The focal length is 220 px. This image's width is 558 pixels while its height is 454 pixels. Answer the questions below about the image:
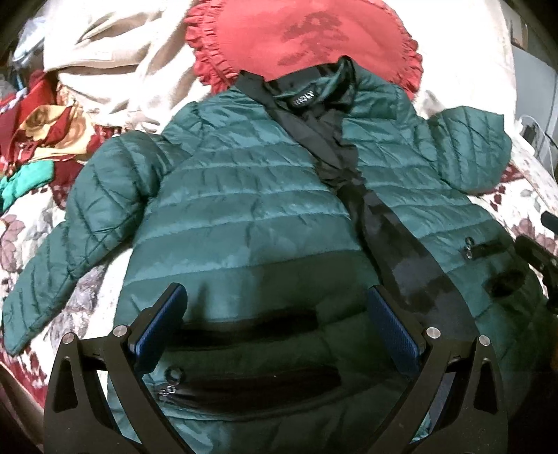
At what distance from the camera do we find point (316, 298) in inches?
5.83

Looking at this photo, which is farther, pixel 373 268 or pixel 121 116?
pixel 121 116

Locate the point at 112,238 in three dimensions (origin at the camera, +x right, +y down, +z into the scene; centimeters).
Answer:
(-17.7, 1.0, 18.0)

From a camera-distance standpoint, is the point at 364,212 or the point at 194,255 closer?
the point at 194,255

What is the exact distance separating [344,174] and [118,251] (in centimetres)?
30.4

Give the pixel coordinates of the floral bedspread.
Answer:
[21,238]

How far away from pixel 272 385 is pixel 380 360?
0.072 metres

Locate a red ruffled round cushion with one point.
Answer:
(300,38)

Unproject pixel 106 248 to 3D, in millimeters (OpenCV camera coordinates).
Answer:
(-186, 20, 178)

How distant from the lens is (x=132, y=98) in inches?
12.21

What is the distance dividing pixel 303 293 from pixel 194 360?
0.091 m

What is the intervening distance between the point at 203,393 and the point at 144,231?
163 millimetres

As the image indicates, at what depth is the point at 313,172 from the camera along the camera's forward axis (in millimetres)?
280

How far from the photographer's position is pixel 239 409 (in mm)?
91

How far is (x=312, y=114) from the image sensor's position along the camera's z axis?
33.5cm

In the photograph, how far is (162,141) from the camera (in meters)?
0.267

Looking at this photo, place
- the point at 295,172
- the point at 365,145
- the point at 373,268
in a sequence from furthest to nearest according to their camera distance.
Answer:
the point at 365,145 > the point at 295,172 > the point at 373,268

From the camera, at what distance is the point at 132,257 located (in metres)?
0.171

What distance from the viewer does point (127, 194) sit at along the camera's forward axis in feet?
0.618
